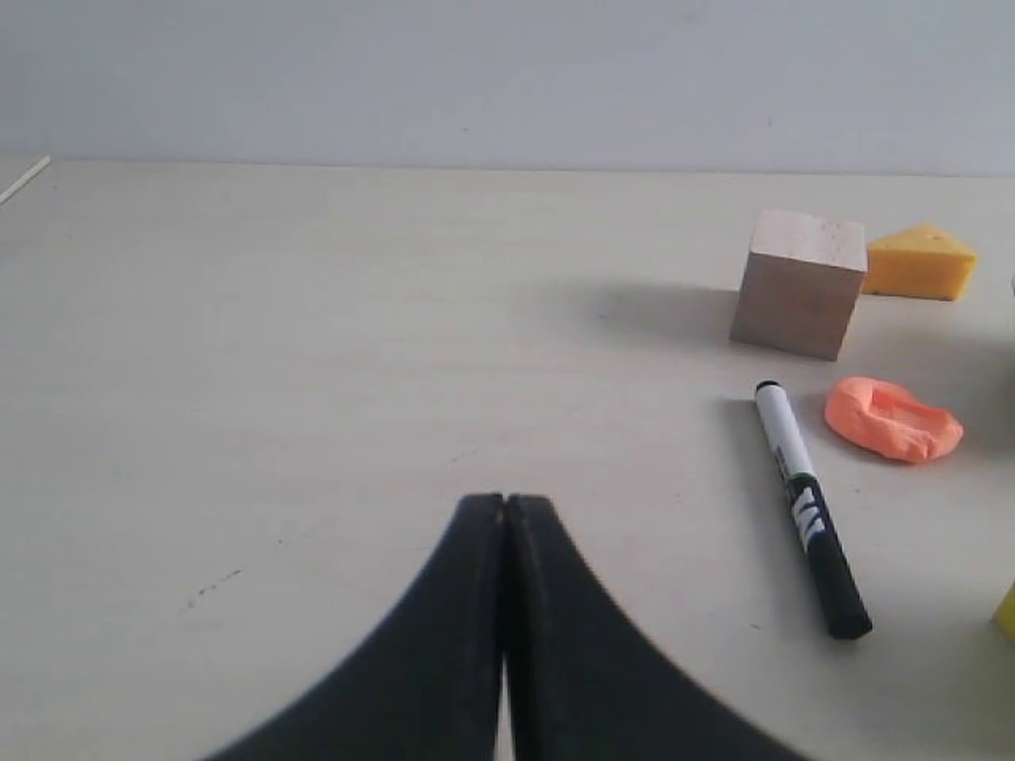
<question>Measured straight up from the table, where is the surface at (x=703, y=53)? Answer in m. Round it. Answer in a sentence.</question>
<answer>It's 0.10 metres up.</answer>
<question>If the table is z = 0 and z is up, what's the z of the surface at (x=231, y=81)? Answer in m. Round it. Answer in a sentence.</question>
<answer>Its height is 0.07 metres.</answer>
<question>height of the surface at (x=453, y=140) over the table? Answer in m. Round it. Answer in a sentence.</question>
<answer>It's 0.02 metres up.</answer>
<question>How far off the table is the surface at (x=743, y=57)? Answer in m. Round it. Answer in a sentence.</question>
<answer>Its height is 0.09 metres.</answer>
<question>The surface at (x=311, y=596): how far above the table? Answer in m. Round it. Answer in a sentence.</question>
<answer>Its height is 0.00 metres.</answer>
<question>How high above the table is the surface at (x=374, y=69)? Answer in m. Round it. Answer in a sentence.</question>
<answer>It's 0.08 metres up.</answer>
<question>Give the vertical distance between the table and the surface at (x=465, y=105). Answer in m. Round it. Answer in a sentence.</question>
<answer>Its height is 0.05 metres.</answer>
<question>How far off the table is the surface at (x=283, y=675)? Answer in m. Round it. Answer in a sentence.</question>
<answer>It's 0.00 metres up.</answer>
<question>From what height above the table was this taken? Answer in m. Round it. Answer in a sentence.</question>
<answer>It's 0.27 metres up.</answer>
